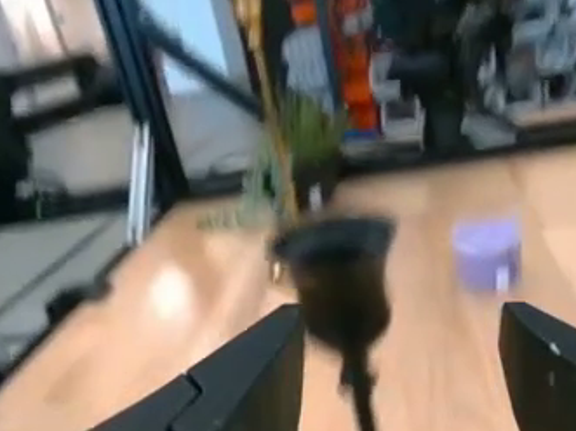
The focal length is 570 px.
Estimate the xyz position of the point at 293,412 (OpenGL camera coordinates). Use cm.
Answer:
(0.1, -3.3, -9.3)

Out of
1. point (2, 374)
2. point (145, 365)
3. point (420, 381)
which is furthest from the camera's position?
point (2, 374)

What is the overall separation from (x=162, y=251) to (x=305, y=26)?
6.810 ft

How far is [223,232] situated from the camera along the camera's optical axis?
627 mm

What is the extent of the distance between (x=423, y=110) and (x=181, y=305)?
37.0cm

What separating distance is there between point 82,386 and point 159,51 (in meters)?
0.418

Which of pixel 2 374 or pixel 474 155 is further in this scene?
pixel 474 155

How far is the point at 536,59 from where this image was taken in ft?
6.557

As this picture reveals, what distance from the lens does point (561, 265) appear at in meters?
0.409

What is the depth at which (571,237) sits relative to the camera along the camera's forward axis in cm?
44.3

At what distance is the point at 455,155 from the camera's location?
0.663 metres

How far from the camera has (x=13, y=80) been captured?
2.637 ft

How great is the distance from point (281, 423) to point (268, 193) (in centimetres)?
54.3

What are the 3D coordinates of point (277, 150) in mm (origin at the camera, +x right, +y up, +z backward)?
(-9, 68, -597)

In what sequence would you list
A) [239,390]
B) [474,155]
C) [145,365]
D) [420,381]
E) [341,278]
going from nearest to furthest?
[239,390] < [341,278] < [420,381] < [145,365] < [474,155]

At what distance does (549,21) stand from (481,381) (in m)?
1.968

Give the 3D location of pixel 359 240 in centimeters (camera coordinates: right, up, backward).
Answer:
(1.7, -0.6, -13.2)

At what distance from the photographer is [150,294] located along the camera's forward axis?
525 mm

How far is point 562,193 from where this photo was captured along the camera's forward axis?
0.524m

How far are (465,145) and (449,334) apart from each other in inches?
14.06

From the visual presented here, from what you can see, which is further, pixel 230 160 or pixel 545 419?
pixel 230 160

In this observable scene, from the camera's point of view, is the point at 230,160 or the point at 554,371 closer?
the point at 554,371

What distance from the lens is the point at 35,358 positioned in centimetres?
46.6
